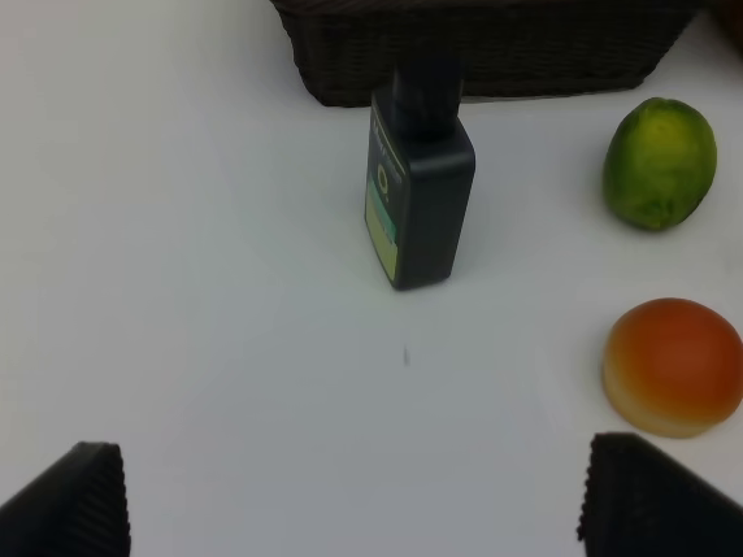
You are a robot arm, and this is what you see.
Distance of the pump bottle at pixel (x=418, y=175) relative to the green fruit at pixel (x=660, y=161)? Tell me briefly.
Somewhere around 15.7 cm.
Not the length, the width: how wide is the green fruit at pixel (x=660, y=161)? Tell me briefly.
About 5.7 cm, judging by the image.
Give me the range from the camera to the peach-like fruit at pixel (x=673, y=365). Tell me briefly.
About 35.3 cm from the camera.
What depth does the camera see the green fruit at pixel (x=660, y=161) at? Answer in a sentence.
It's 42.6 cm away.
